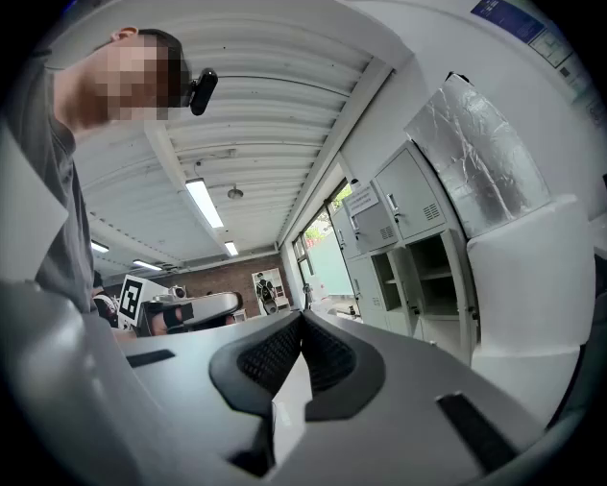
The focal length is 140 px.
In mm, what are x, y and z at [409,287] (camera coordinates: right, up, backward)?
(522, -223, -603)

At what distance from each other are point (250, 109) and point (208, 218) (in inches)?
65.49

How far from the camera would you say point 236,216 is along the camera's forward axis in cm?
294.2

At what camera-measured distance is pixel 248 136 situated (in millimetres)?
1347

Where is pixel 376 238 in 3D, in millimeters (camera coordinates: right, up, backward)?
(459, 26, -856)

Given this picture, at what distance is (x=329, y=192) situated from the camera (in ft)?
8.19

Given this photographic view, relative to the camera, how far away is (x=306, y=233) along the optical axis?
4085 millimetres

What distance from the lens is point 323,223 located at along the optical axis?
3.22 m

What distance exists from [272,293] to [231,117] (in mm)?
4306

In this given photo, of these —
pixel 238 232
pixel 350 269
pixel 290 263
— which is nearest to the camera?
pixel 350 269

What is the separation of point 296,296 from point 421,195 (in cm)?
458.9

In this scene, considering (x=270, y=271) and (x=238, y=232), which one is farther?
(x=270, y=271)

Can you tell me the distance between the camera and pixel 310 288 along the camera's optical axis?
8.637ft

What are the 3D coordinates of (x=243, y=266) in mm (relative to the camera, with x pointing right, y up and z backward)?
(-2150, -848, -4938)

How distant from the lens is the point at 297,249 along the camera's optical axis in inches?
182.40

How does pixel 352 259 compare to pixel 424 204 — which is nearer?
pixel 424 204

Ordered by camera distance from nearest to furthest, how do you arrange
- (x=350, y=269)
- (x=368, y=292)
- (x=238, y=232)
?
(x=368, y=292), (x=350, y=269), (x=238, y=232)

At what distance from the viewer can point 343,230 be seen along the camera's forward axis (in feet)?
4.07

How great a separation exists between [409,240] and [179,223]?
3.50 meters

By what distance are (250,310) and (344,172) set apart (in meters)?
4.94

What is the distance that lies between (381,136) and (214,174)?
2.04 meters

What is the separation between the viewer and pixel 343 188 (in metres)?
2.26
